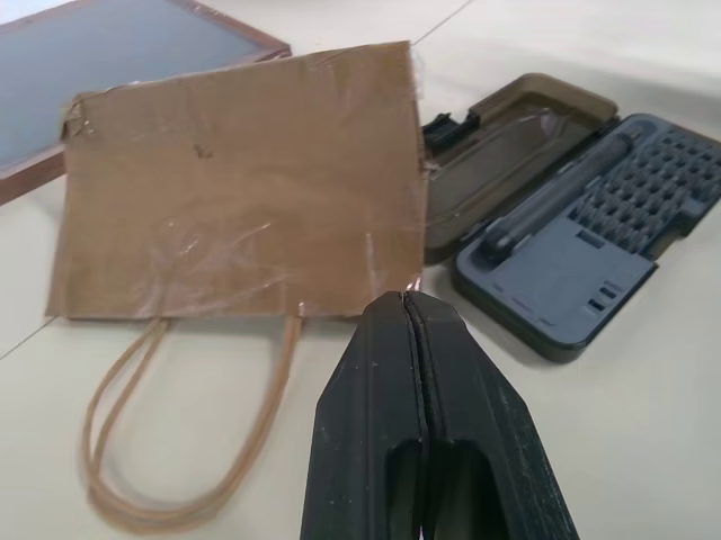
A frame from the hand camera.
Estimate the distance between the camera and the spot at pixel 475,357. Answer in mm.
Answer:
Roughly 71mm from the viewpoint.
Estimate the distance between the camera and the spot at pixel 275,105. Answer in mm.
Answer:
Roughly 232mm from the viewpoint.
Estimate the distance between the camera and the spot at pixel 118,350. Answer in mm.
Answer:
Roughly 233mm from the viewpoint.
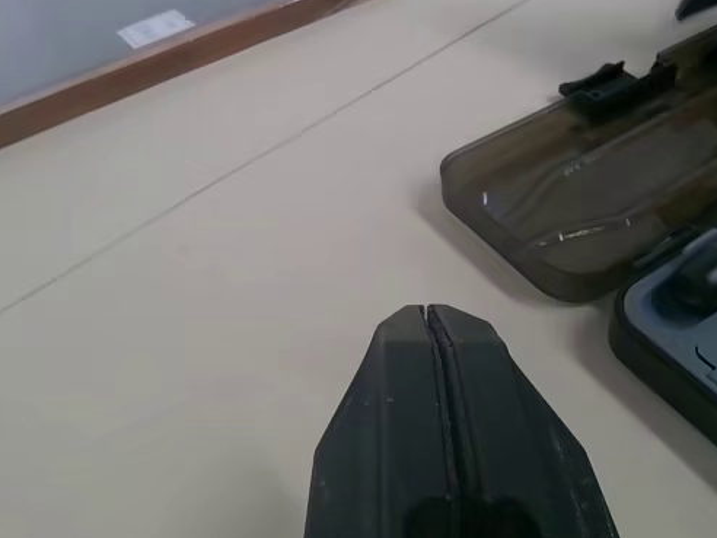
Estimate the distance between the camera and the spot at pixel 356,432. Answer in mm.
Answer:
Roughly 65mm from the viewpoint.
Estimate the distance between the camera and the spot at pixel 45,137. Answer in mm.
Answer:
Roughly 313mm from the viewpoint.
Estimate the distance between the camera and the spot at pixel 671,175. Answer in mm.
Answer:
Roughly 215mm from the viewpoint.
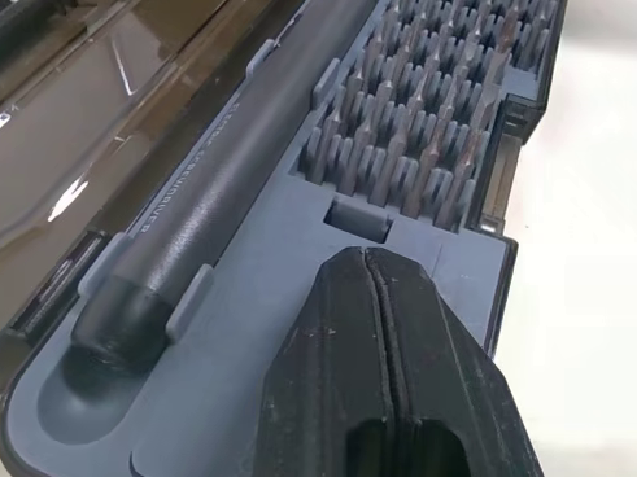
Estimate the distance between the camera and the spot at pixel 164,237. Answer in mm.
Answer:
Roughly 101mm from the viewpoint.
Estimate the distance between the camera and the spot at pixel 84,333. Answer in mm.
Answer:
Roughly 90mm from the viewpoint.
Estimate the distance between the camera and the spot at pixel 376,303. Answer in mm.
Answer:
Roughly 71mm from the viewpoint.
